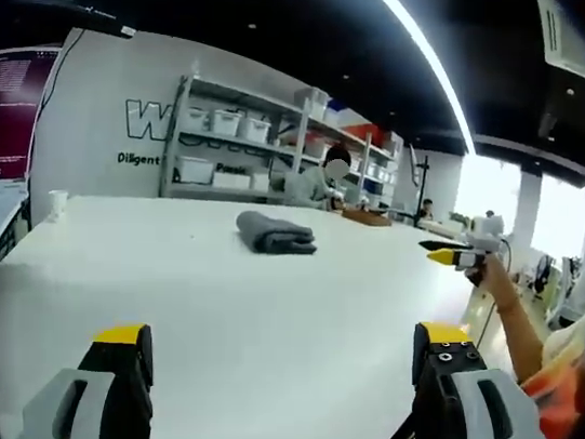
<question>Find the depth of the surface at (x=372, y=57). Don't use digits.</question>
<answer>two hundred thirty-nine centimetres</answer>
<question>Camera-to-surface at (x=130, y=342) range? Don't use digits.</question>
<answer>seven centimetres</answer>
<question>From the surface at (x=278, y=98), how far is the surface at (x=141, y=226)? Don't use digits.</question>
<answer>three hundred twenty-two centimetres</answer>
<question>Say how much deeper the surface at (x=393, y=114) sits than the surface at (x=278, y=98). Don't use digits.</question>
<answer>eighty-eight centimetres</answer>
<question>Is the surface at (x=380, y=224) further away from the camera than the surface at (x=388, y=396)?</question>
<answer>yes</answer>
